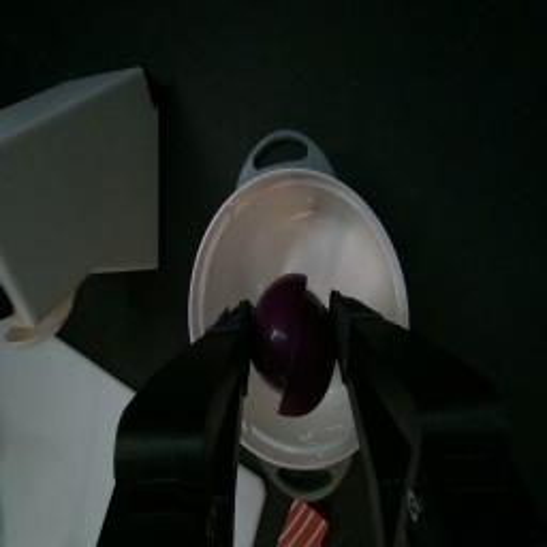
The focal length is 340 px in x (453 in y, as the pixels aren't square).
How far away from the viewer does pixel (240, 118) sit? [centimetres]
22.6 centimetres
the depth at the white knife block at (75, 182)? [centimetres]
17.5 centimetres
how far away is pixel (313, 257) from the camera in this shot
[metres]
0.211 metres
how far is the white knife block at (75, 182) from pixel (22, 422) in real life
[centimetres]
21.1 centimetres
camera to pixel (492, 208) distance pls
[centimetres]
18.9 centimetres
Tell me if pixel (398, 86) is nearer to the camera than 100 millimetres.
No
